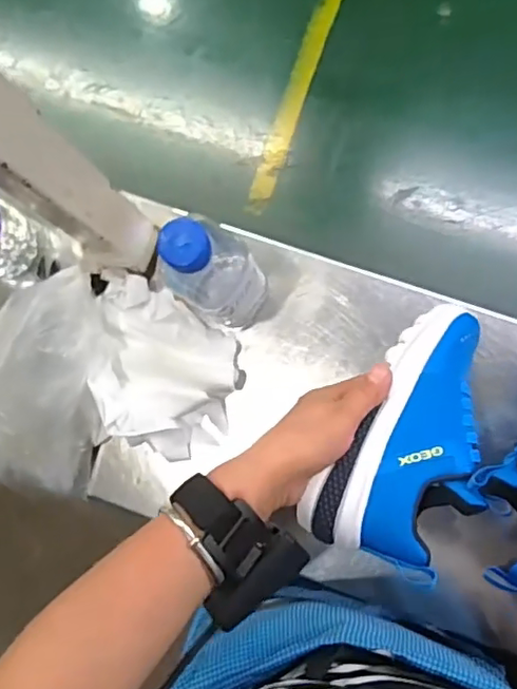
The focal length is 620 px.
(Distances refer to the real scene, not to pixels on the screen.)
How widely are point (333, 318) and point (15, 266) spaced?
29.0cm

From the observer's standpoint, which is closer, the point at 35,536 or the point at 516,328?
the point at 516,328

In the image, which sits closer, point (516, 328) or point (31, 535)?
point (516, 328)

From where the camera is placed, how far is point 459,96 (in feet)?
3.591

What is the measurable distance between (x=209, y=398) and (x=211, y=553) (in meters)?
0.208

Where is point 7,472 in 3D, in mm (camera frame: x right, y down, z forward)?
(-223, 115, 562)

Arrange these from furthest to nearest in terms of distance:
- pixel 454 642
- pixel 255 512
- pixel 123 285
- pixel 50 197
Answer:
1. pixel 123 285
2. pixel 454 642
3. pixel 50 197
4. pixel 255 512

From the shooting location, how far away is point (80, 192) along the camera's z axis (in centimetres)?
42.1

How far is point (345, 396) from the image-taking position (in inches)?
15.51

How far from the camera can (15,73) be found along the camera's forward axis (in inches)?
25.27

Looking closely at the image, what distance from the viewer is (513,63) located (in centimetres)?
102.1

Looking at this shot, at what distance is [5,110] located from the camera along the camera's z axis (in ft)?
1.112

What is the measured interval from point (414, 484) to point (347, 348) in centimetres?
17.9

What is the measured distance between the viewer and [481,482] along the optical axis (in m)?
0.380

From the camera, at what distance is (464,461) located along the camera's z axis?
1.267 feet

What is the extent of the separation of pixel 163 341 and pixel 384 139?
2.731 feet

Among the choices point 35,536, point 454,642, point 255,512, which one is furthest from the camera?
point 35,536

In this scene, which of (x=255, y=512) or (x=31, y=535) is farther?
(x=31, y=535)

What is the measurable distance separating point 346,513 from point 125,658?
6.08 inches

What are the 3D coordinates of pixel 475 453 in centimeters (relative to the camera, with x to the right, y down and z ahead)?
(14.4, 7.2, 39.6)

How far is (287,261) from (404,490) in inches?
9.79

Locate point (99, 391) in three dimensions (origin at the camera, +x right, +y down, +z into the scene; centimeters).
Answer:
(-13.1, 4.1, 52.4)

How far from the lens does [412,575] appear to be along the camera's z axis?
0.378 meters
